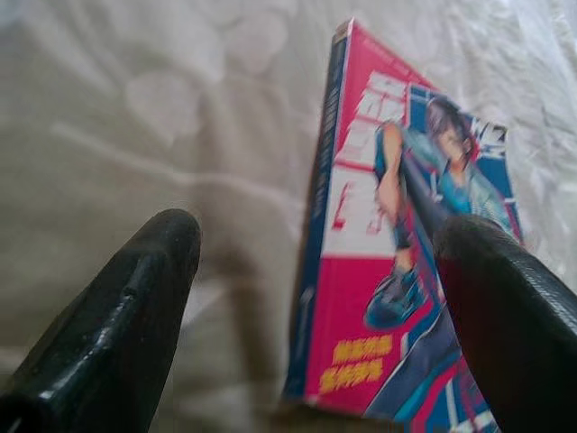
What distance is the book seen at (x=406, y=234) from the camera at (mm)? Just the number.
170
Using depth, how far is pixel (x=413, y=284) from the book seen at (x=406, y=234) (mm)? Just the number.
24
Pixel (x=537, y=68) is how far from the camera (mm)? Just the number.
437
What is the Euclidean distance between pixel (x=100, y=92) and pixel (x=448, y=159) (mm)? Just the number.
188
Who is nearer to the camera, pixel (x=413, y=284) or pixel (x=100, y=92)?
pixel (x=100, y=92)
How far back from the lens is pixel (x=178, y=178) (mm)? Just the number.
123
Find the depth of pixel (x=448, y=159). (in mm) Just the number.
219
